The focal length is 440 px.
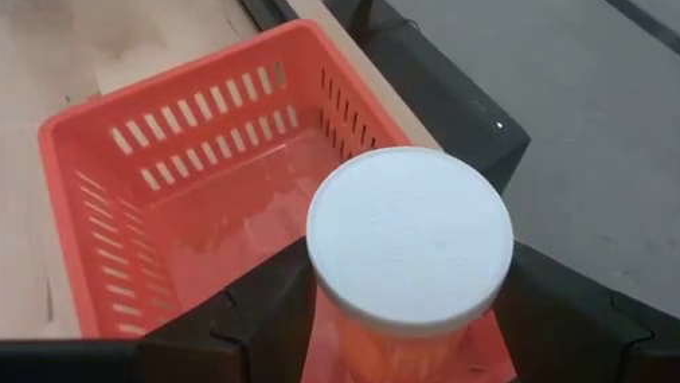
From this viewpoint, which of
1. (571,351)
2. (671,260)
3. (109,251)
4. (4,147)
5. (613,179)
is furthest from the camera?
(613,179)

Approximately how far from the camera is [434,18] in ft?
4.806

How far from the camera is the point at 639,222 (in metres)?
1.062

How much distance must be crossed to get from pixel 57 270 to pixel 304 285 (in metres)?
0.159

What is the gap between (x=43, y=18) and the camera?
0.915 ft

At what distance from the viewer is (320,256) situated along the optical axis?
0.088 meters

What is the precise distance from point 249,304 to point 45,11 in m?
0.304

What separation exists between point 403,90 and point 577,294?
61.1cm

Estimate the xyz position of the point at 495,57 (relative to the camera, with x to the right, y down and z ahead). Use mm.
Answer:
(499, -431, 1364)

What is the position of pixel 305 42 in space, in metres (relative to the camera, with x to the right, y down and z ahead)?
(-0.014, -0.062, 0.182)

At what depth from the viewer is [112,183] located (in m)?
0.184

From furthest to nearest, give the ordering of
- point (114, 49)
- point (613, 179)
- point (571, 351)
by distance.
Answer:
point (613, 179), point (114, 49), point (571, 351)

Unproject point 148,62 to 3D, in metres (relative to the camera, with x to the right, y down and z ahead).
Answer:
(-0.110, -0.075, 0.254)

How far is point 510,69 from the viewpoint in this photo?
4.382 ft

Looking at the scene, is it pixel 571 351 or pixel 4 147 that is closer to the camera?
pixel 571 351

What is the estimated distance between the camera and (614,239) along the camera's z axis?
104.2cm

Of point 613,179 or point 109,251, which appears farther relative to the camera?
point 613,179

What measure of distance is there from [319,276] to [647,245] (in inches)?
47.93

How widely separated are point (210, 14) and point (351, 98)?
153mm

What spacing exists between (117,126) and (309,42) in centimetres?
8.2

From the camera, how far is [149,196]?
200mm

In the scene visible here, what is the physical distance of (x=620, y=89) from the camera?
128.0cm
